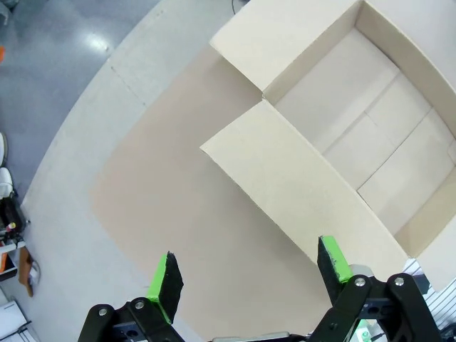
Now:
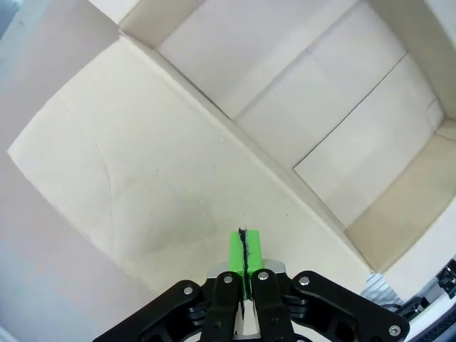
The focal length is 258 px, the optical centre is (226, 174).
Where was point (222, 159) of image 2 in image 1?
[319, 171]
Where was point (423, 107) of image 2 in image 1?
[445, 146]
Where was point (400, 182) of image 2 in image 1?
[430, 201]
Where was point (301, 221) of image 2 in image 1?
[361, 212]
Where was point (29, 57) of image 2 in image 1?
[170, 98]
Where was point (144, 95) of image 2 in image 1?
[278, 132]
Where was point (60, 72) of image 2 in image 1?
[198, 113]
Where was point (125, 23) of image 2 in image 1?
[266, 90]
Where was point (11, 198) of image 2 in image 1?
[133, 201]
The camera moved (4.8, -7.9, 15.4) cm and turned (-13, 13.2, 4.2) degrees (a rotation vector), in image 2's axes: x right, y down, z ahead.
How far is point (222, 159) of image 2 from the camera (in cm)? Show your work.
Same point in image 1: (319, 171)
Lens distortion: small
Without the rotation = (319, 171) rotated by (13, -13.2, -4.2) degrees = (255, 108)
Shift in y = 108 − 159 = -51 px
Pixels from centre = 108 − 174 = -66 px
Depth = (focal length × move down − pixels from centre × move ahead) ÷ shift = (258 × (-7.9) − (-66) × 15.4) ÷ (-51) = (-2038.2 − (-1016.4)) ÷ (-51) = -1021.8 ÷ (-51) = 20.0 cm
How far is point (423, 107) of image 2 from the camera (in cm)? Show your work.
Same point in image 1: (445, 146)
Lens distortion: too large to triangulate
Estimated depth ≈ 28.2 cm
